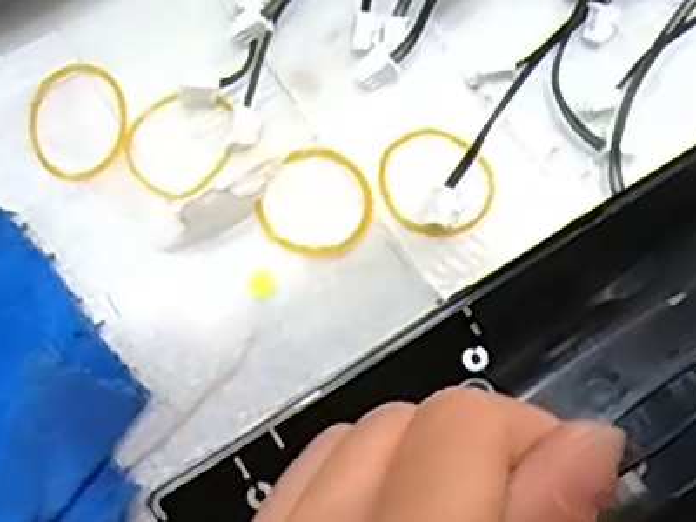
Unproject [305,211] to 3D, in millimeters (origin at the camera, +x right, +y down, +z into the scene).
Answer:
(-11, -13, 252)

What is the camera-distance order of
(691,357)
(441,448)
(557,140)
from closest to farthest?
1. (441,448)
2. (691,357)
3. (557,140)

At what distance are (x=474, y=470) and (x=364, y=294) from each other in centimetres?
9.8

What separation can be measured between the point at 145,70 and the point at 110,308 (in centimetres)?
6.7

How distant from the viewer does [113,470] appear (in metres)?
0.228

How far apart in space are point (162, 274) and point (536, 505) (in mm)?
121

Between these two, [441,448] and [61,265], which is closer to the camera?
[441,448]

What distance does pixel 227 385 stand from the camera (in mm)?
235

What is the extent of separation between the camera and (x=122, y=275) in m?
0.243

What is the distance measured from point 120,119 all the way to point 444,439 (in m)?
0.139

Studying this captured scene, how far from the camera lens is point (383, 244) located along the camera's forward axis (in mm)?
251

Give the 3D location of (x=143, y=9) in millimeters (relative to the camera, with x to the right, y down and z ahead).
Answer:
(-56, -69, 273)

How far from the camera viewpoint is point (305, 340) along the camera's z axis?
9.53 inches

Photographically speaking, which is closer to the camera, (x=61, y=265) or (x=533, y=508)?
(x=533, y=508)

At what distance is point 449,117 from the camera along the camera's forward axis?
26.3cm

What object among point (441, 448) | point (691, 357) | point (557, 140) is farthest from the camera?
point (557, 140)

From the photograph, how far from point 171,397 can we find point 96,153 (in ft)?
0.216

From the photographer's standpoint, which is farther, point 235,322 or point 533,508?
point 235,322

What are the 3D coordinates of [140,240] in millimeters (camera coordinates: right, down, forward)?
(-52, -5, 247)

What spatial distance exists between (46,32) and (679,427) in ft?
0.628

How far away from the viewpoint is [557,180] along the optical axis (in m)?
0.256

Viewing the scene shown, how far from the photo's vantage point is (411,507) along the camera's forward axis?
0.477 feet

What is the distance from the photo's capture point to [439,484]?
15.0 cm
